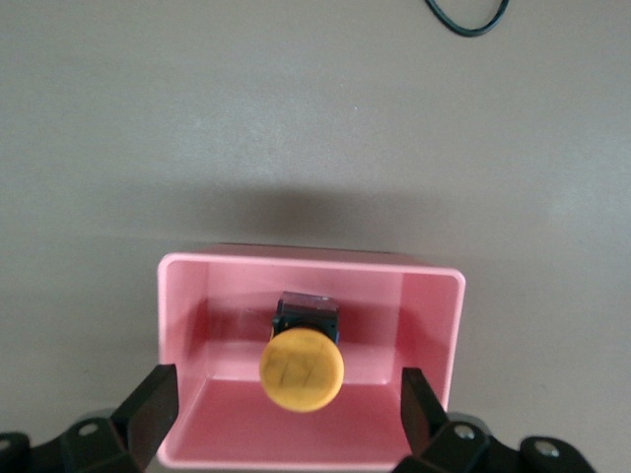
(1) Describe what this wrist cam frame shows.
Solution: A pink open-top bin sits on a plain grey surface with a round yellow-topped object with a dark part in or above it, black gripper fingers at the bottom corners, and a bit of dark cable at the top edge.
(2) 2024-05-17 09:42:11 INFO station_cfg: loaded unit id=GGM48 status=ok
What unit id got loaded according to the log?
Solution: The loaded unit id is GGM48.
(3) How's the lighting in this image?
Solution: Soft and a bit dim, with a faint glare
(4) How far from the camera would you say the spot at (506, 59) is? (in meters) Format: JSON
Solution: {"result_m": 0.236}
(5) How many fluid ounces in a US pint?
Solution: 16 fl oz
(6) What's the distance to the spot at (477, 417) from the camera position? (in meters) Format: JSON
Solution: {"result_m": 0.273}
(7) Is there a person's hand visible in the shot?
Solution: No, there's no hand in view.
